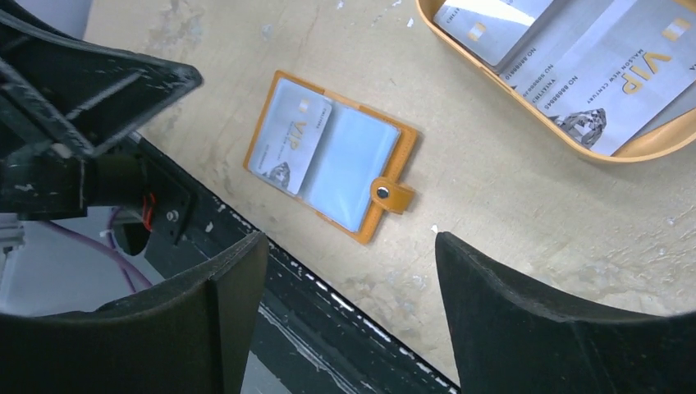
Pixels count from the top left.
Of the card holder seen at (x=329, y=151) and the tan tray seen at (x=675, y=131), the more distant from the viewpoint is the card holder.
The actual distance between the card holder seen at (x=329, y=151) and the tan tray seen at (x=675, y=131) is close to 23.1cm.
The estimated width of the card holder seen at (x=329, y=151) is 10.0cm.
